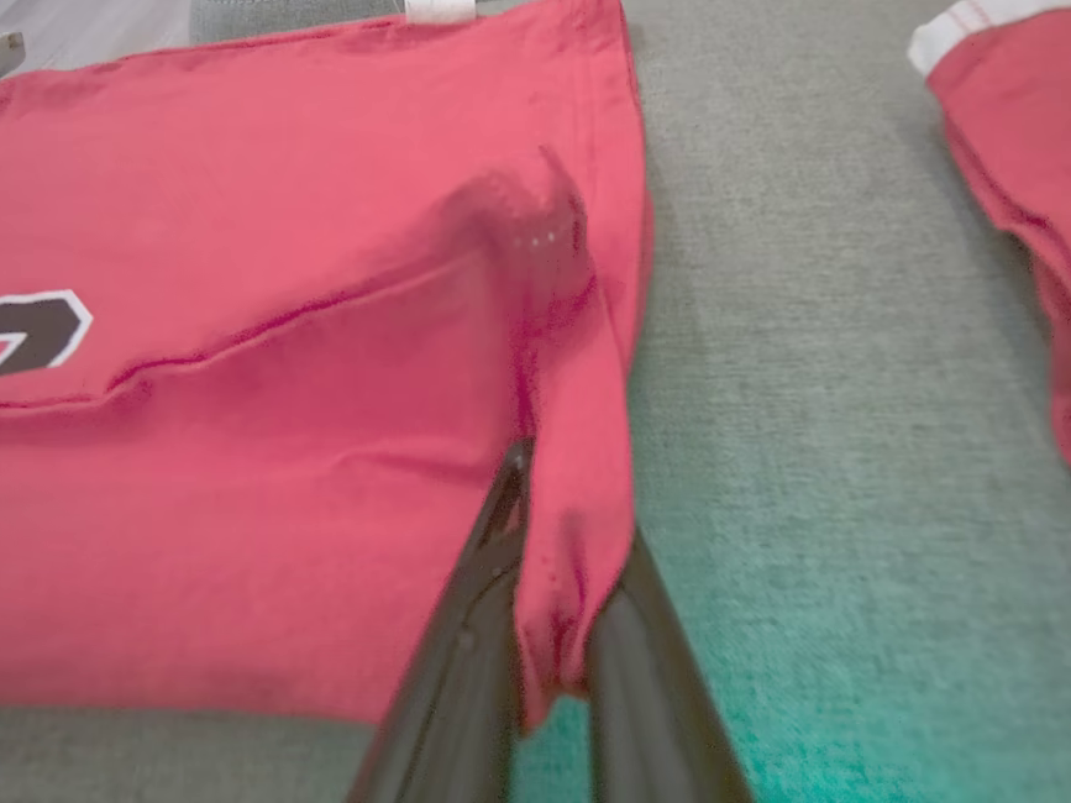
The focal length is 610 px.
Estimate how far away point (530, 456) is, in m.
0.095
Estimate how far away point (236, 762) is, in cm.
9.5
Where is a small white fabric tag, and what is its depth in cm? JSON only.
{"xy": [445, 14], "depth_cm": 22.7}
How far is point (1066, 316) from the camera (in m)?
0.108
